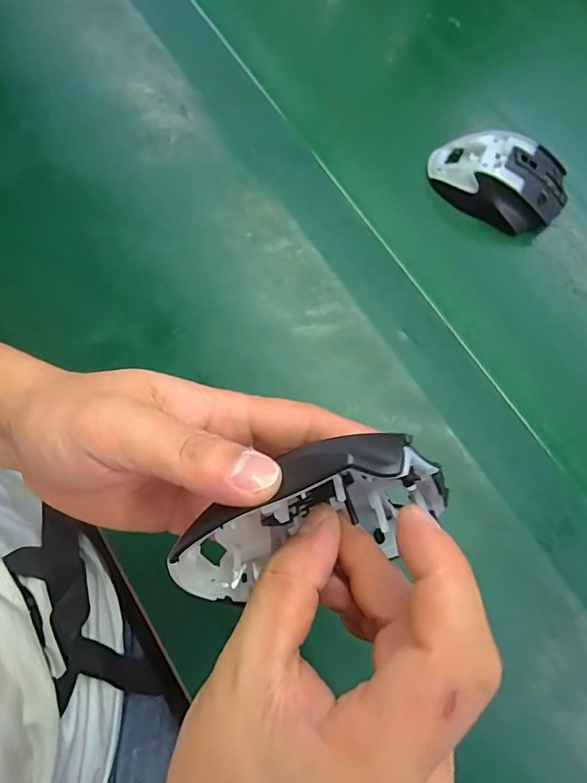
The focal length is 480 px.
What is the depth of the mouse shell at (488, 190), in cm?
40.7
